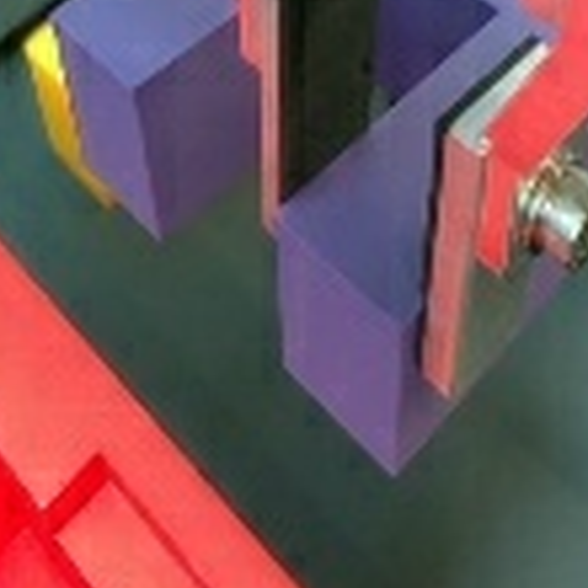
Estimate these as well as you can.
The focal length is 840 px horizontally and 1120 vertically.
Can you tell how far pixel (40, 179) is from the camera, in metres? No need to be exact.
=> Approx. 0.33 metres.
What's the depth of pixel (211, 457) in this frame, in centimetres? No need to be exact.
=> Approx. 26 centimetres.
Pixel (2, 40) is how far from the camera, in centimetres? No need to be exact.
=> Approx. 37 centimetres.
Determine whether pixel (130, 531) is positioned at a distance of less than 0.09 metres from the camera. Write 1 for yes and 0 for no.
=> 0
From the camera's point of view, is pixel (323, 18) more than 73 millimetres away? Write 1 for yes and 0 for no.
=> 1
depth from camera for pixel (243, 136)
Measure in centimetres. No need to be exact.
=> Approx. 20 centimetres.
